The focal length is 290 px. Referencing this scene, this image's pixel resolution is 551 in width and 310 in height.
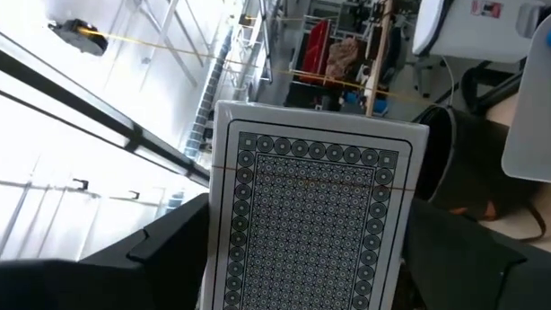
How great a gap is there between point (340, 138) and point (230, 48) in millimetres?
4898

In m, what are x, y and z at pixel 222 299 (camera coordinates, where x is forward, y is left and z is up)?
(0.102, 0.019, -0.051)

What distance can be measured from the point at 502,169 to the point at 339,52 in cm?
319.6

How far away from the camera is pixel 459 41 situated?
1715mm

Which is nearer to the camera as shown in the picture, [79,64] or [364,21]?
[79,64]

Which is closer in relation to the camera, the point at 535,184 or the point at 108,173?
the point at 535,184

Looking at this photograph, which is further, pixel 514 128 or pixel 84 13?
pixel 84 13

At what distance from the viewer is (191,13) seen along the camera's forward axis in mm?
3769

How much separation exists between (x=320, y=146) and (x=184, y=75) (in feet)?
13.877

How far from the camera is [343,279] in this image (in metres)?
0.099

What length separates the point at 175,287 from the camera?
2.80 inches

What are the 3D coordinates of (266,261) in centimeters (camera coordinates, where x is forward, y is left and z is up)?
(9.9, 0.3, -3.6)

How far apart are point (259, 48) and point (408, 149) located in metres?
5.424

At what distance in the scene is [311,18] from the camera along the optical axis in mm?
4965

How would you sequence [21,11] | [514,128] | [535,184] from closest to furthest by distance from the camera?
[514,128], [535,184], [21,11]

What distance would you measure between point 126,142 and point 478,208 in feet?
6.723

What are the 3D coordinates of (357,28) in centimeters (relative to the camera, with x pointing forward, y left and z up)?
(341.1, -97.0, 149.7)

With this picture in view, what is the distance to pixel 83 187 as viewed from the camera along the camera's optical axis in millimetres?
2732

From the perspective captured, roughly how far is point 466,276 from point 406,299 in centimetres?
51.0

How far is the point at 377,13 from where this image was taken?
2493 millimetres

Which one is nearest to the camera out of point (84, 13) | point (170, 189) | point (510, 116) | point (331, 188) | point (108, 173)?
point (331, 188)

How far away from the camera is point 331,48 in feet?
11.167

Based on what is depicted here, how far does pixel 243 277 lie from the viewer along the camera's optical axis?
10.0 centimetres
